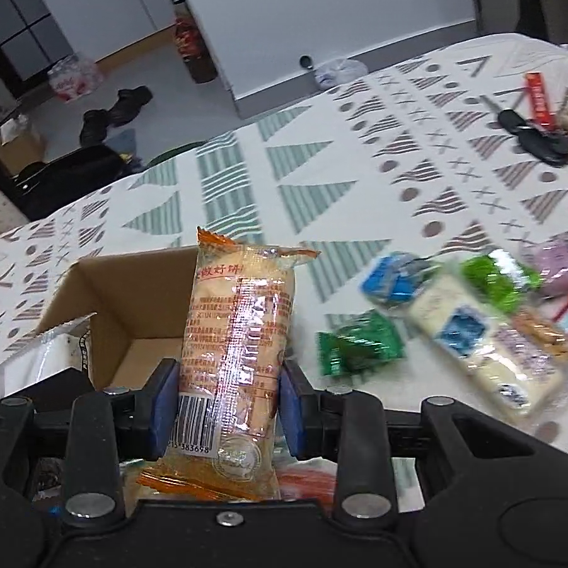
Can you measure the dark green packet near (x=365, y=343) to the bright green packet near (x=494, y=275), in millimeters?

101 millimeters

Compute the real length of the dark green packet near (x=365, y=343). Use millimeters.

54 millimeters

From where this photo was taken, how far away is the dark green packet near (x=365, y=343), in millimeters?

284 millimeters

